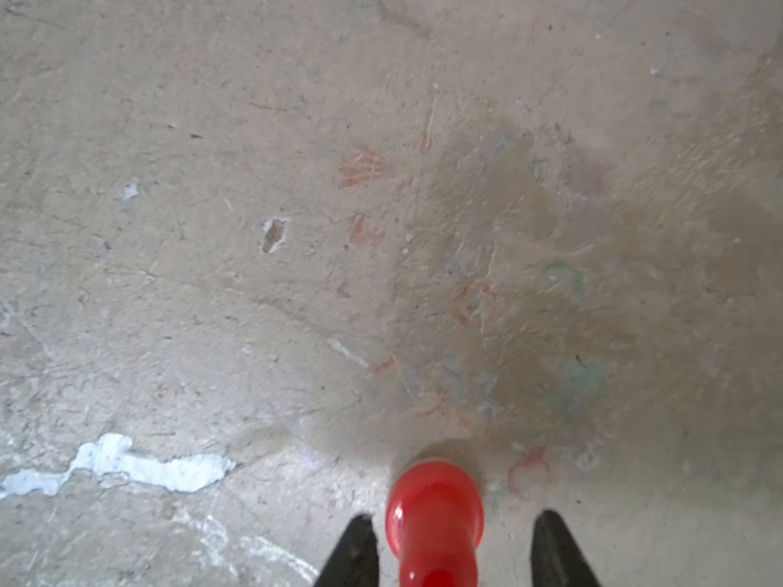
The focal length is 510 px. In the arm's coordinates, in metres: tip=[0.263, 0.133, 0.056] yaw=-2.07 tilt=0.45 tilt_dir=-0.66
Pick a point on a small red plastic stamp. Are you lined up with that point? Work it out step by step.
Small red plastic stamp: at (436, 539)
Spot straight below the gripper: (442, 442)
Offset right in the image: about -0.003 m
Offset up in the image: about -0.009 m
Image right, in the arm's axes = (cos(yaw), sin(yaw)) = (cos(-2.07), sin(-2.07)) = (-0.479, -0.878)
Image up, in the arm's axes = (-sin(yaw), cos(yaw)) = (0.878, -0.479)
Move = offset right * image right + offset up * image up = -0.003 * (-0.479, -0.878) + (-0.009) * (0.878, -0.479) = (-0.006, 0.007) m
New position = tip + move = (0.263, 0.133) + (-0.006, 0.007) = (0.257, 0.140) m
Length of the move = sqrt((-0.006)^2 + 0.007^2) = 0.009 m
Lined up (within 0.02 m)? 0.009 < 0.02, so yes
